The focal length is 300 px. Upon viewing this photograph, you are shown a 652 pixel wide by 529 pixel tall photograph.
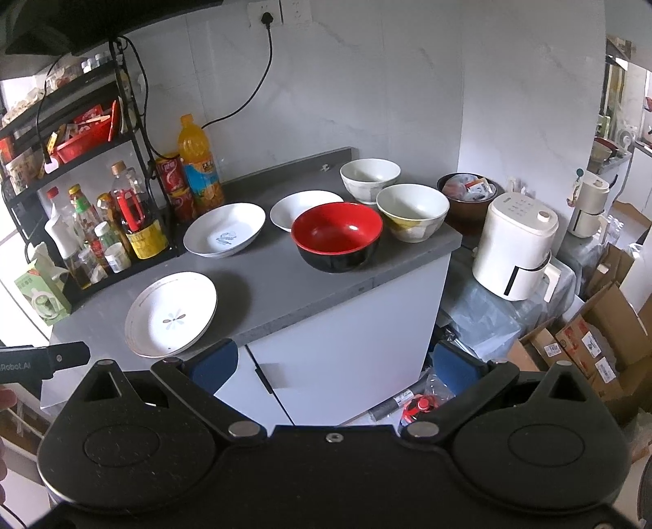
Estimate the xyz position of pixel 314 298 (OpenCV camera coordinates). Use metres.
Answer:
(-0.036, 0.060, 0.511)

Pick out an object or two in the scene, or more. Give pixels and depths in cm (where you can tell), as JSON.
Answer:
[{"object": "smaller plate", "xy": [303, 206]}, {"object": "red-and-black bowl", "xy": [337, 237], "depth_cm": 60.4}, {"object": "flower-patterned plate", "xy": [171, 314], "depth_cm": 47.1}, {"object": "blue-lettered plate", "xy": [224, 235], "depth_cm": 65.9}, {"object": "white appliance", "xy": [516, 248], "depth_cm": 64.9}]

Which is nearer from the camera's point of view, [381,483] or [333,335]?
[381,483]

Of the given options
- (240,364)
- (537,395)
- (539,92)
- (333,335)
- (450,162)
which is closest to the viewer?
(537,395)

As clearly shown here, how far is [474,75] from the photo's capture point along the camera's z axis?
0.909 meters

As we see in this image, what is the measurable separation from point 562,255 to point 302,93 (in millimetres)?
995

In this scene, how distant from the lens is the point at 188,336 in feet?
1.428

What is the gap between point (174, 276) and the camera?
519 millimetres

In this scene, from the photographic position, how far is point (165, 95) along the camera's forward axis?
61.2 centimetres

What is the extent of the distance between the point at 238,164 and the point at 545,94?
101.3cm

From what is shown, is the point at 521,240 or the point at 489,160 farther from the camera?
the point at 489,160

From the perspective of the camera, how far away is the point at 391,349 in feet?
2.458

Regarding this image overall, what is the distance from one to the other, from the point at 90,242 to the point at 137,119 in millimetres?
328

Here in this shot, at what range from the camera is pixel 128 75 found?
503mm

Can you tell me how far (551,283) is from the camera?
2.172 feet

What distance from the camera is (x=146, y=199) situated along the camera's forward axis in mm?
587

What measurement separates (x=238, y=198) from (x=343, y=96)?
457mm

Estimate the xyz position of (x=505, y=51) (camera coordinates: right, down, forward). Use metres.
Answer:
(0.597, -0.750, 0.731)
